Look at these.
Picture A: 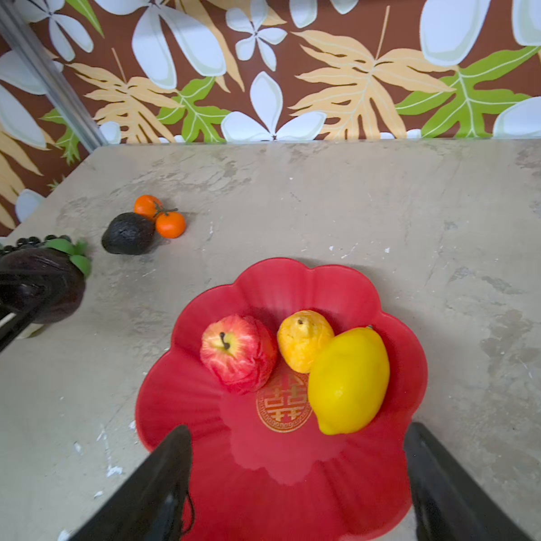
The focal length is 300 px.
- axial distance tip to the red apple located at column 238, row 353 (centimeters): 15
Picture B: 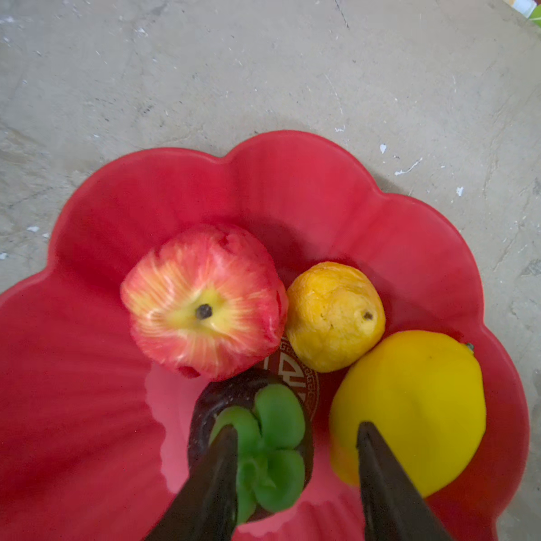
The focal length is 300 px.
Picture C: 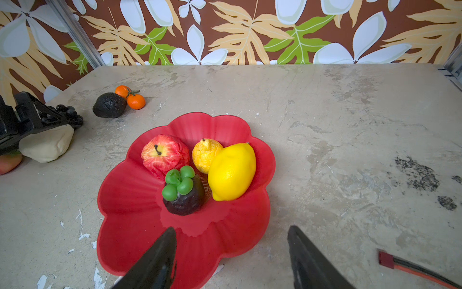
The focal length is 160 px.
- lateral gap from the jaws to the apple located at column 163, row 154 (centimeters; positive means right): -10
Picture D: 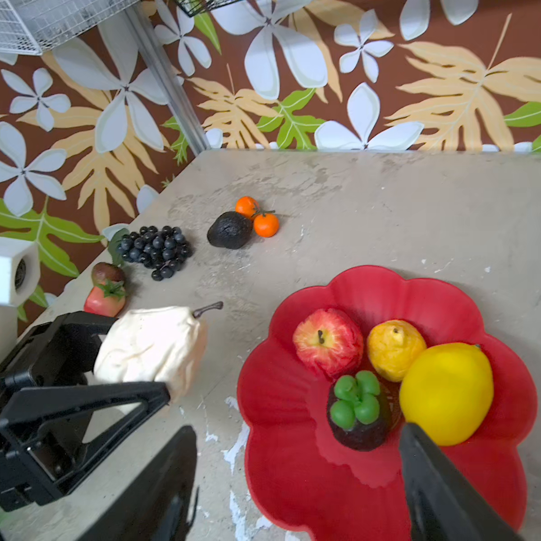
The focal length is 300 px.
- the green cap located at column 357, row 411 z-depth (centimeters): 25
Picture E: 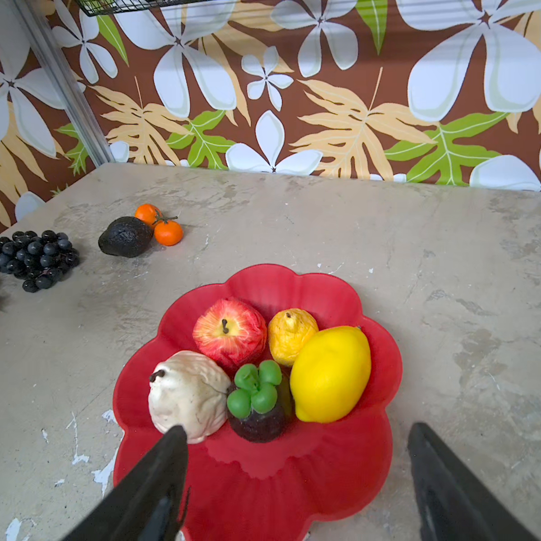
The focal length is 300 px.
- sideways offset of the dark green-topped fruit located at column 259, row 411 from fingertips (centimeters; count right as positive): -3
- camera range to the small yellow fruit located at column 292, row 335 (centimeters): 30
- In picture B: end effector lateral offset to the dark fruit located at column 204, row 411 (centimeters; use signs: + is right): -4
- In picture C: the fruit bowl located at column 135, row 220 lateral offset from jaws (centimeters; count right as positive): -13
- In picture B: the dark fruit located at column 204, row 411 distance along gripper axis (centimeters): 3
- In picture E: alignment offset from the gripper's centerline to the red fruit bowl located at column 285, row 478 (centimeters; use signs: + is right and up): (-1, -17)
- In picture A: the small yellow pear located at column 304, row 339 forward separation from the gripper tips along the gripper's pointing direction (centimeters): 16
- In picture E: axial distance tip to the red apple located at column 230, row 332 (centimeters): 17
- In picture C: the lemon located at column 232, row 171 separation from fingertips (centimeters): 12
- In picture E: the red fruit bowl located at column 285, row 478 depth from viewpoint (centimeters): 25
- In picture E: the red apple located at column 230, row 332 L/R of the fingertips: left
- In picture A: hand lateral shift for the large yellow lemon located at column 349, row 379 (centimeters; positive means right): +4
